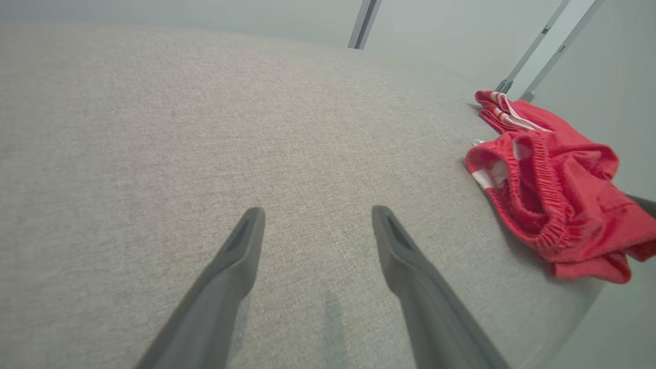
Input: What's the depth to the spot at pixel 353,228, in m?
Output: The depth is 0.171 metres.
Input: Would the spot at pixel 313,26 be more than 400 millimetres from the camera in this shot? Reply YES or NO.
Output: YES
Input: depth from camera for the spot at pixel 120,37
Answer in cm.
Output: Approximately 25.3 centimetres.
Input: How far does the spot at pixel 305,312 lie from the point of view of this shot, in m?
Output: Around 0.130 metres.
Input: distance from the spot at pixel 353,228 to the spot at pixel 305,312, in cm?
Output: They're about 6.0 centimetres apart.
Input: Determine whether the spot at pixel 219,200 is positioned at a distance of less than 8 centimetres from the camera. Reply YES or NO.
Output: NO
